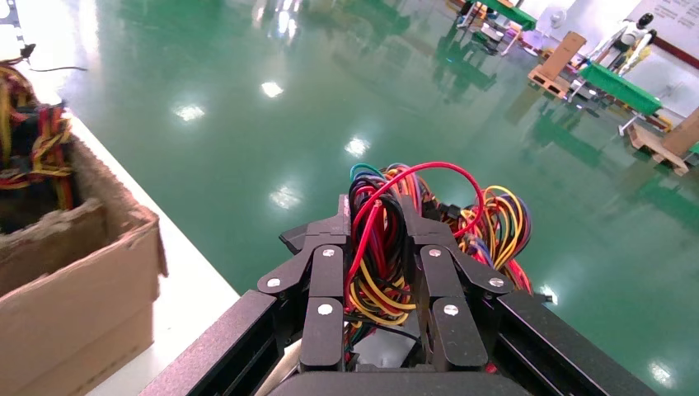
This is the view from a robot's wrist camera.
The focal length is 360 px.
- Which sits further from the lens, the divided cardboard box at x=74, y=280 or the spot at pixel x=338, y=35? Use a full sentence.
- In this photo, of the spot at pixel x=338, y=35 and the divided cardboard box at x=74, y=280, the more distant one is the spot at pixel x=338, y=35.
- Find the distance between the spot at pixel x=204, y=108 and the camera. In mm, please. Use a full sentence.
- The depth of the spot at pixel x=204, y=108 is 2192 mm.
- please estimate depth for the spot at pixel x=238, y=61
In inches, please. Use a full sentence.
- The range from the camera to the spot at pixel x=238, y=61 is 108.5 in.
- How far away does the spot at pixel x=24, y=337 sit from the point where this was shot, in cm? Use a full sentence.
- The spot at pixel x=24, y=337 lies at roughly 31.4 cm from the camera.
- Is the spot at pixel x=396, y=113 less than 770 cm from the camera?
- yes
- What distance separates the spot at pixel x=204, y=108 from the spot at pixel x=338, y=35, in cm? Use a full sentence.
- The segment joining the spot at pixel x=204, y=108 and the spot at pixel x=338, y=35 has a length of 237.2 cm.
